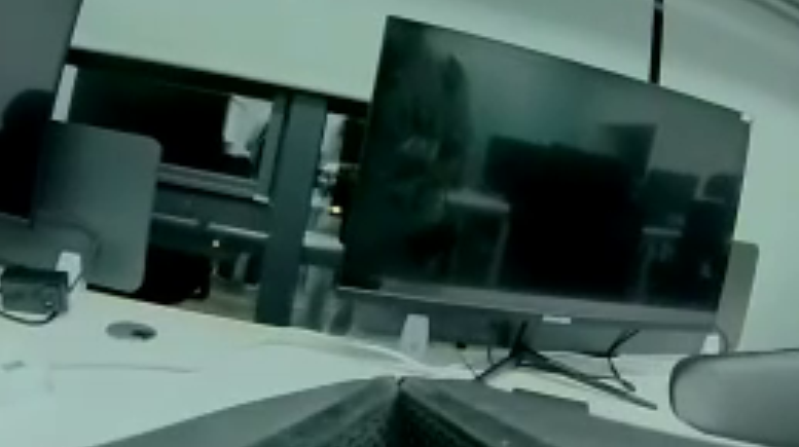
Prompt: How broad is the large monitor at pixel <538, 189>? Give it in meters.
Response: 0.347 m

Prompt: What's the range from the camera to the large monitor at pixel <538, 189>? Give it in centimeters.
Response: 58.5 cm

